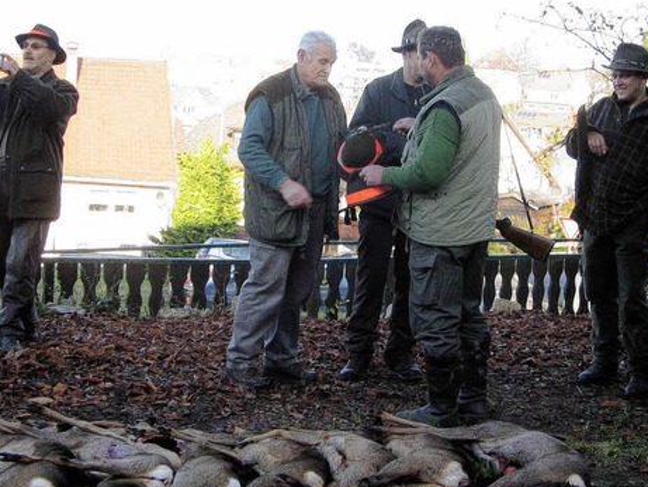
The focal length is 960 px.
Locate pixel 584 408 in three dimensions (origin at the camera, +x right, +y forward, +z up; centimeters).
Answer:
(182, 664, -116)

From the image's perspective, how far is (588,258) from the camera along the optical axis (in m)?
7.05

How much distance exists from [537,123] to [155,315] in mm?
39542

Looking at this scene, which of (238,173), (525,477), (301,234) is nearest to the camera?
(525,477)

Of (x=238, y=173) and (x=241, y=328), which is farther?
(x=238, y=173)

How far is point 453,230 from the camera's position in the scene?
18.7 feet

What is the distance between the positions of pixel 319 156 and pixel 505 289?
6.48 metres

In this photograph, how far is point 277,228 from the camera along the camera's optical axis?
660 centimetres

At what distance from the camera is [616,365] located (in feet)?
23.8

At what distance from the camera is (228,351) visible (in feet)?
22.4

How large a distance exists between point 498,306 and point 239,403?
269 inches

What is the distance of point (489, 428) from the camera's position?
4689 millimetres

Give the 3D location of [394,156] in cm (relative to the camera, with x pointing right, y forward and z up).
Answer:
(51, 687, 62)

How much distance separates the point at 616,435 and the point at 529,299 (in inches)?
298

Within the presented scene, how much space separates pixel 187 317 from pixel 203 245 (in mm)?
1280

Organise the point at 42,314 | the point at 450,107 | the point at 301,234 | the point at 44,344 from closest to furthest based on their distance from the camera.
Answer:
1. the point at 450,107
2. the point at 301,234
3. the point at 44,344
4. the point at 42,314

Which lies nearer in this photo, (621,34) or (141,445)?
(141,445)

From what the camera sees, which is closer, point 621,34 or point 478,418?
point 478,418

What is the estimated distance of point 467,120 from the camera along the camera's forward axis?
223 inches

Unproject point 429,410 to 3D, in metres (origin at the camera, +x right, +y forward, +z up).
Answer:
(0.64, 5.82, -1.02)

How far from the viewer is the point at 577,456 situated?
4178 millimetres

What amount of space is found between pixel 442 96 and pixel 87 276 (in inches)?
247

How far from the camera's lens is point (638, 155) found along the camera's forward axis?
22.1 ft
